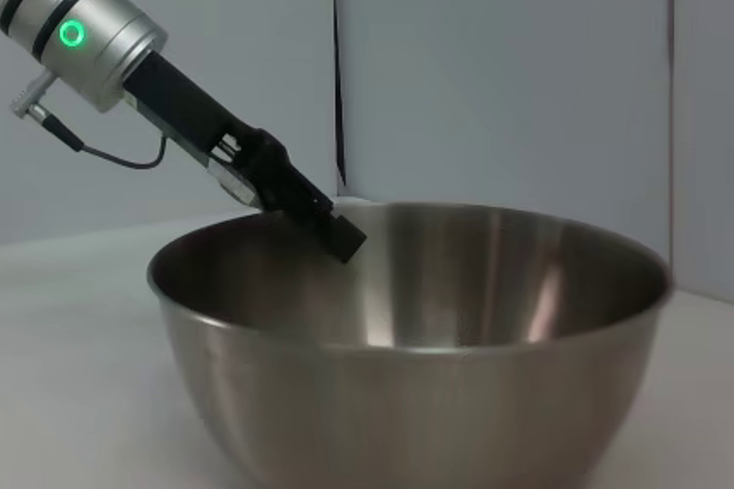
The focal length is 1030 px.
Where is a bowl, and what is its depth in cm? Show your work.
Location: (445, 378)
Edges: (178, 364), (645, 364)
Span in the image = 645 − 178 = 467 px
Real span ≈ 18.0 cm
Depth = focal length × real span / span in the image = 1030 × 18.0 / 467 = 39.7 cm
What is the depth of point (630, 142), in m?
0.718
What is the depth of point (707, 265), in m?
0.673
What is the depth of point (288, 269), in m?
0.545
